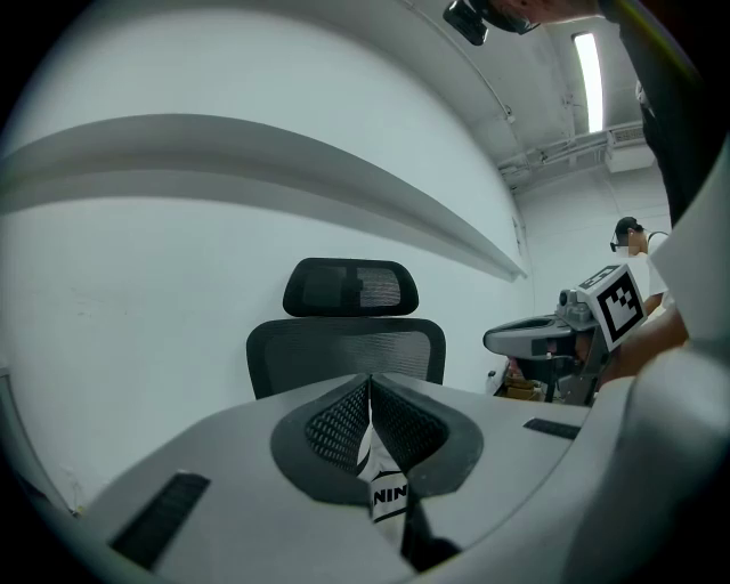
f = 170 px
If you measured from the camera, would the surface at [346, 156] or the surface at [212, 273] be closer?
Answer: The surface at [212, 273].
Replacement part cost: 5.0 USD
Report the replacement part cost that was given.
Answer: The replacement part cost is 5.0 USD.
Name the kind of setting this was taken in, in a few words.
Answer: An indoor room with white walls
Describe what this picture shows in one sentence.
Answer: A wide-angle view from a gripper shows its jaws holding a white item with black lettering, with a black mesh office chair against a white wall ahead and people and another device with a black-and-white marker on the right.
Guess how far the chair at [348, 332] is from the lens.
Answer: 45.0 centimetres.
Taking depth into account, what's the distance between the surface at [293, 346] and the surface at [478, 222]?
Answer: 109.6 centimetres.
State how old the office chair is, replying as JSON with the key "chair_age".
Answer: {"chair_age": "can't tell from the photo"}
